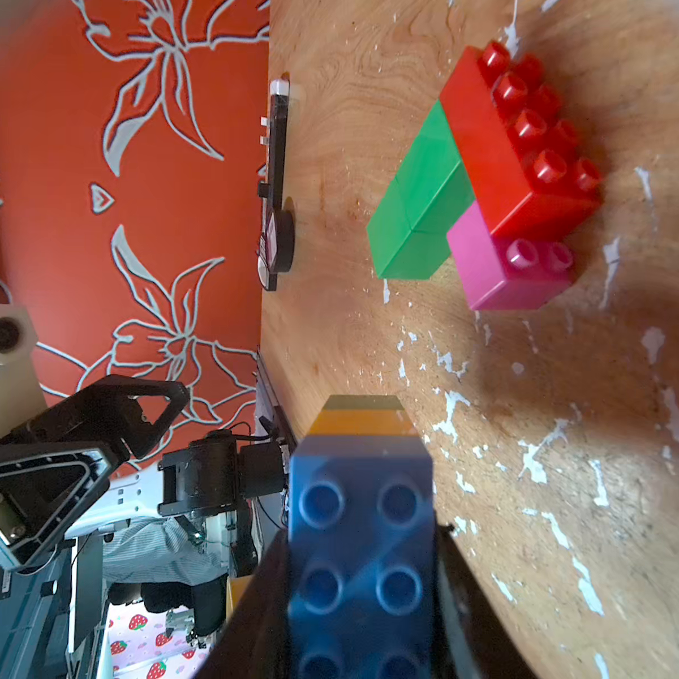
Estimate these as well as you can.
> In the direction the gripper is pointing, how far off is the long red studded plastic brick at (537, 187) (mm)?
58
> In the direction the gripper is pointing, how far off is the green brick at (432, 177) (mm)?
106
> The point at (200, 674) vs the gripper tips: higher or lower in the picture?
lower
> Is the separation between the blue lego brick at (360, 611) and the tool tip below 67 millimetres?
yes
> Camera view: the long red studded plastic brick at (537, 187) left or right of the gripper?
right
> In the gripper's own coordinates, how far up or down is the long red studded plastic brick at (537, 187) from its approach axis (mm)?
73 up
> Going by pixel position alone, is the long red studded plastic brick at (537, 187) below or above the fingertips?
above
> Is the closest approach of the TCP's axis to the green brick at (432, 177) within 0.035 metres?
no
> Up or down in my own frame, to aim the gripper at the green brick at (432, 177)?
up
